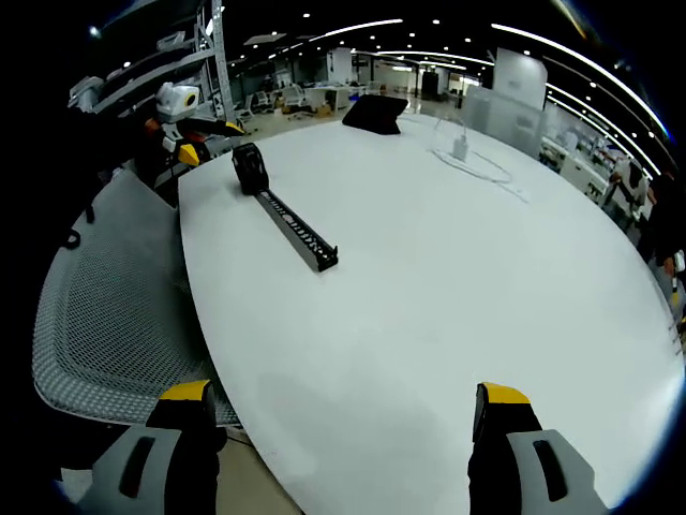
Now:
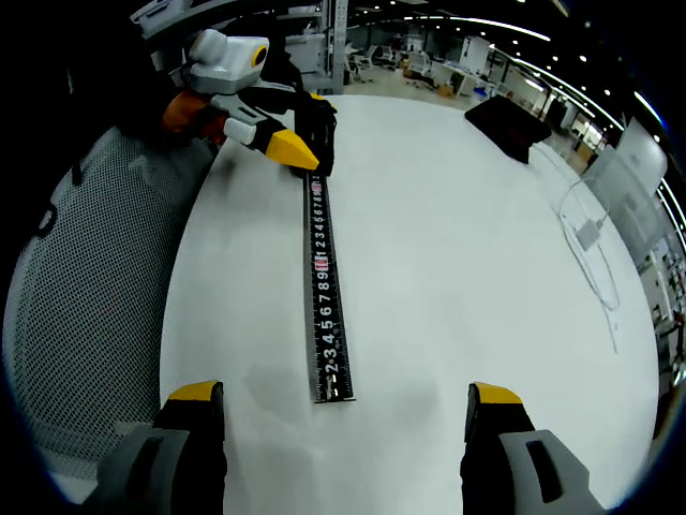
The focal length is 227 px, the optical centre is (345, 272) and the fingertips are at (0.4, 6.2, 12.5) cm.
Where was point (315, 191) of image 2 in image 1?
[267, 197]
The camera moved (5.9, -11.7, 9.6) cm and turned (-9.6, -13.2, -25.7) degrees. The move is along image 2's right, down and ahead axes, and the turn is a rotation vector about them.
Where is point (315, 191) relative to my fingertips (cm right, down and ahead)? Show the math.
Same point in image 1: (267, 197)
Lens distortion: small
With the camera's turn undone = (267, 197) rotated by (9.6, 13.2, 25.7) degrees = (367, 140)
Parallax in x = 367 - 315 = 52 px
Pixels from centre = 367 - 345 = 22 px
Depth = (focal length * move right - pixels from centre * move ahead) / parallax = (227 * 5.9 - 22 * 9.6) / 52 = (1339.3 - 211.2) / 52 = 1128.1 / 52 = 21.7 cm
Right of the camera ≈ -3.0 cm
Down from the camera ≈ -8.2 cm
Offset = (right, down, depth) - fingertips = (-3.0, -8.2, 21.7) - (0.4, 6.2, 12.5) = (-3.4, -14.4, 9.2) cm
If I closed now, would that point be between the fingertips? no
